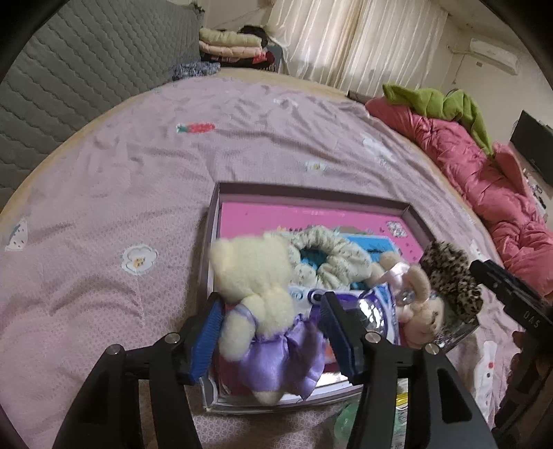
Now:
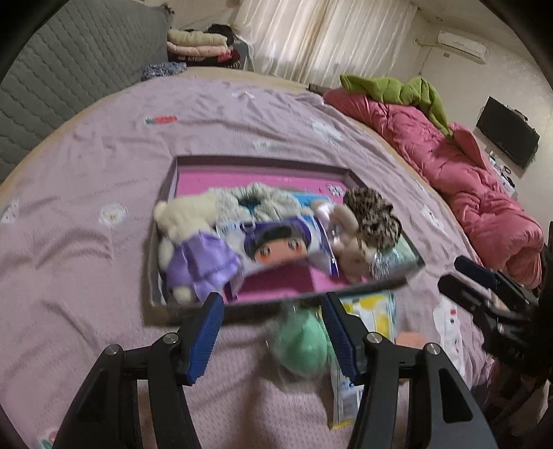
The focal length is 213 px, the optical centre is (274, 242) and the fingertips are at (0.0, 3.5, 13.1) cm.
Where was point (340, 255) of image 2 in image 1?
[406, 323]
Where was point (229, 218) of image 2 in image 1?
[291, 280]
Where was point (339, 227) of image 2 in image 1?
[411, 293]
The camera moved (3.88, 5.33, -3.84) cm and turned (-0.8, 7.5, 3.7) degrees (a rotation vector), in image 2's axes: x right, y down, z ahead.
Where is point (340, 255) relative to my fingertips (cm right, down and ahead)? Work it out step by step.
Match in image 1: (406, 323)
Lens distortion: too large to triangulate
Depth by eye ≈ 21.8 cm
Right of the camera ≈ 7.0 cm
Down from the camera ≈ 1.4 cm
Offset = (right, down, depth) − fingertips = (7.0, 1.4, 21.8) − (0.0, 3.5, 13.1) = (7.0, -2.1, 8.7) cm
Between the fingers? no
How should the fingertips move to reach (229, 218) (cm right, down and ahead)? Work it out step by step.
Match in image 1: (291, 280)
Lens distortion: small
With the camera's turn undone = (291, 280) rotated by (0.8, -7.5, -3.7) degrees = (265, 277)
Shift in y = 277 − 218 = 59 px
Pixels from centre = 277 − 242 = 35 px
Depth = (focal length × move down − pixels from centre × move ahead) / shift = (213 × 5.33 − 35 × (-3.84)) / 59 = (1135.29 − (-134.4)) / 59 = 1269.69 / 59 = 21.5 cm
Right of the camera = (x − centre x) × depth / focal length = (229 − 274) × 21.5 / 213 = -4.5 cm
Down from the camera = (y − centre y) × depth / focal length = (218 − 242) × 21.5 / 213 = -2.4 cm
Offset = (right, down, depth) − fingertips = (-4.5, -2.4, 21.5) − (0.0, 3.5, 13.1) = (-4.5, -5.9, 8.4) cm
Between the fingers? no
